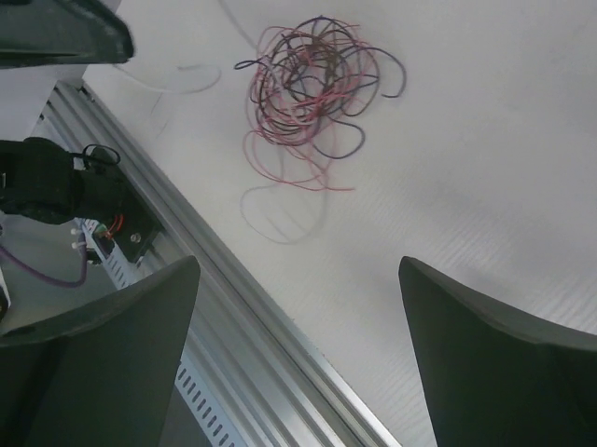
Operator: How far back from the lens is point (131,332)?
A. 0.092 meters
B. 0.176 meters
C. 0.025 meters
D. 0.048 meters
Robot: A.
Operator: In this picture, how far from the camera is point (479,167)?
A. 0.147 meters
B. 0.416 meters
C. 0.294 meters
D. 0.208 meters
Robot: C.
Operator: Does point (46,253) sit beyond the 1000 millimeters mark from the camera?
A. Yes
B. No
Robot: B.
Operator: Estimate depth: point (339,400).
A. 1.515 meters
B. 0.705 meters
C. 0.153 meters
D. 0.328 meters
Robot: D.
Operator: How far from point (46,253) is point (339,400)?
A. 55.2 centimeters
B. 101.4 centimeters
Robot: A.
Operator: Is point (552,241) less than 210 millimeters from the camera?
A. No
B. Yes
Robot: A.
